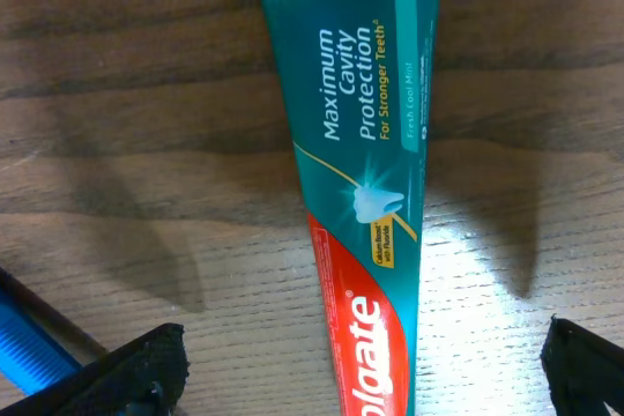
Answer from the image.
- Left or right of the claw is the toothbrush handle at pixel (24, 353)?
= left
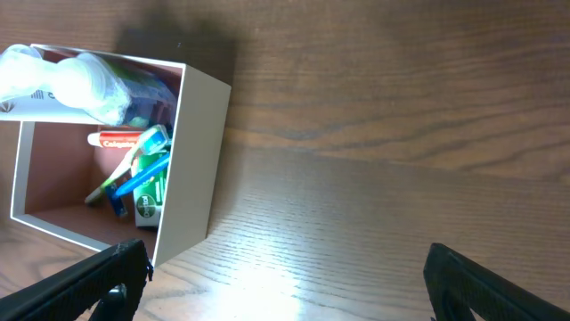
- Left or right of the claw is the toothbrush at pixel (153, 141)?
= left
